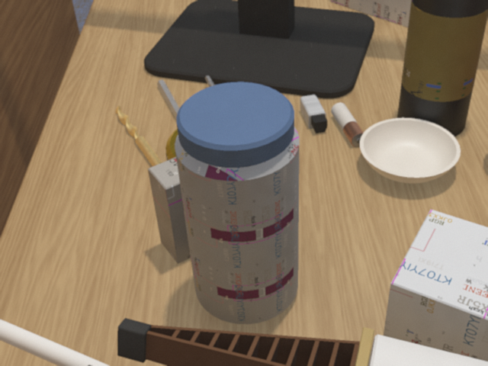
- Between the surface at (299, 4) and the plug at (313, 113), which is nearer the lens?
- The nearer one is the plug at (313, 113).
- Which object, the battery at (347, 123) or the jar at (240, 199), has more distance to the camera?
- The battery, by depth.
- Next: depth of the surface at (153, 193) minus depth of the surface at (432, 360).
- Roughly 0.194 m farther from the camera.
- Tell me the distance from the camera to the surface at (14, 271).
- 0.483 m or so.
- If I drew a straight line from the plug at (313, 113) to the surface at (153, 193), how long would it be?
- Close to 0.190 m.
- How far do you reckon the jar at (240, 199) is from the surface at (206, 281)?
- Close to 0.081 m.
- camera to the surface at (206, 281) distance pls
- It's roughly 0.417 m from the lens.
